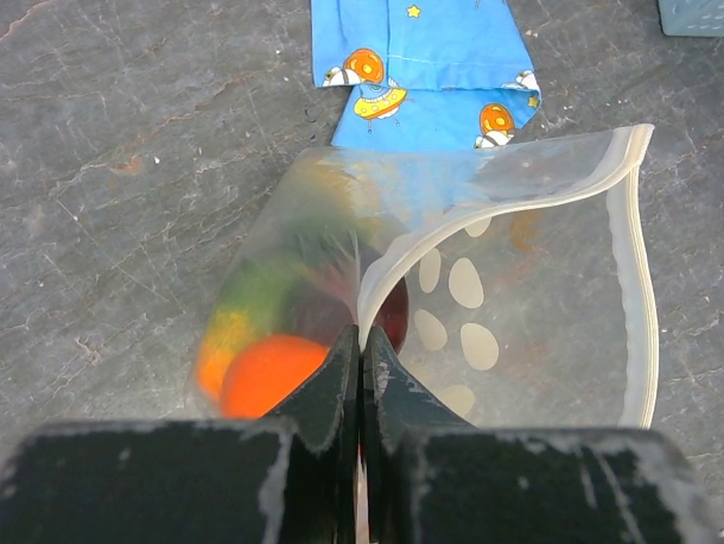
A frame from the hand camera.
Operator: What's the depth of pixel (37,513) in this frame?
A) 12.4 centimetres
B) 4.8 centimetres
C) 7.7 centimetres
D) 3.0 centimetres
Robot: D)
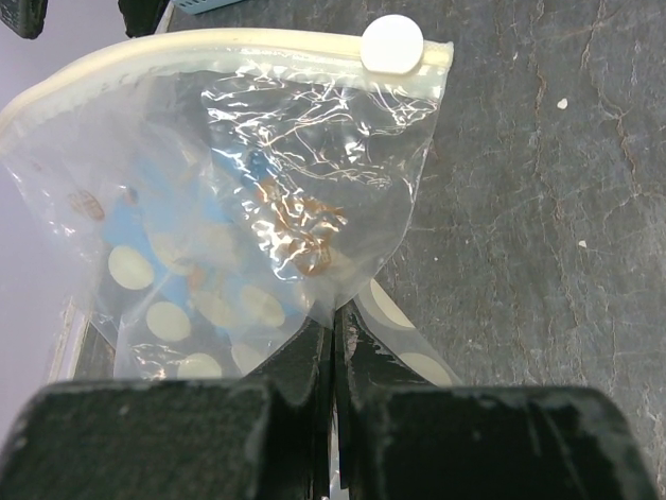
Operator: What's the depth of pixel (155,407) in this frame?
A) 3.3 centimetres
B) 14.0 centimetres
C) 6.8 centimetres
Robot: A)
